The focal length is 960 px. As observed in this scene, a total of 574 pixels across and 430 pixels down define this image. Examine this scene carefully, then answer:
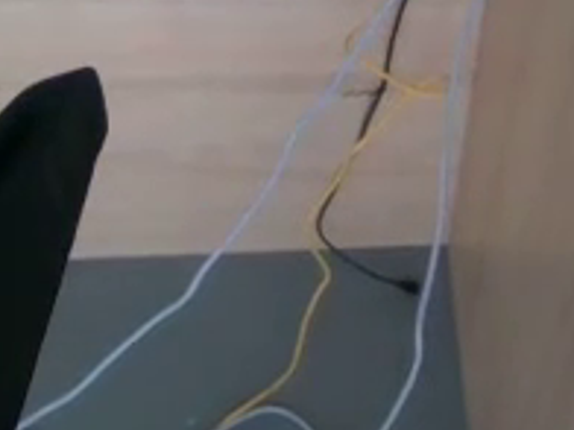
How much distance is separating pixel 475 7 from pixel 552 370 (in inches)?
15.20

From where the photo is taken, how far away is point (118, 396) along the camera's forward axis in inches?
47.34

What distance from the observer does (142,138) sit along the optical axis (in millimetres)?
1123

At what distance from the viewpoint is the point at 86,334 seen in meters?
1.248

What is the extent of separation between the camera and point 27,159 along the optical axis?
0.110 m

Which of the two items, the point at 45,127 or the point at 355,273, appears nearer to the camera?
the point at 45,127

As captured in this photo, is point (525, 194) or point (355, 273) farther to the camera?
point (355, 273)

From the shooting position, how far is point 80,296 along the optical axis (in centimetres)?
128.0

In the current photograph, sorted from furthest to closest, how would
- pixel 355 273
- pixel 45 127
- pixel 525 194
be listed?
pixel 355 273 → pixel 525 194 → pixel 45 127

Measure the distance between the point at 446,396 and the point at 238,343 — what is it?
0.850 feet

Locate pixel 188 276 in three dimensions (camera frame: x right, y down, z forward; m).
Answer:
(-0.119, 0.076, 1.278)

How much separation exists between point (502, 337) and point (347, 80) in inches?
12.59

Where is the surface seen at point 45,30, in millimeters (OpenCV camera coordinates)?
(-237, -185, 1002)

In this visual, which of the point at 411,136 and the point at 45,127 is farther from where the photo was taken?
the point at 411,136

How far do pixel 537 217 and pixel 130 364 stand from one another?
634 mm

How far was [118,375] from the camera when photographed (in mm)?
1216

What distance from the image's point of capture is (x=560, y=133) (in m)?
0.671

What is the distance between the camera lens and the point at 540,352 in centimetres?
75.8

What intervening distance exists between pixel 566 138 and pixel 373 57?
389 millimetres

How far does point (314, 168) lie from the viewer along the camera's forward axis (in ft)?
3.801

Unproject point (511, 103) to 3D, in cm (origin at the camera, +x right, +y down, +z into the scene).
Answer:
(19.4, -9.5, 82.3)

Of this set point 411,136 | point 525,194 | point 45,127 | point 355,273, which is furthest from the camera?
point 355,273

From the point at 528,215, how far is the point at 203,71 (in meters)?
0.413
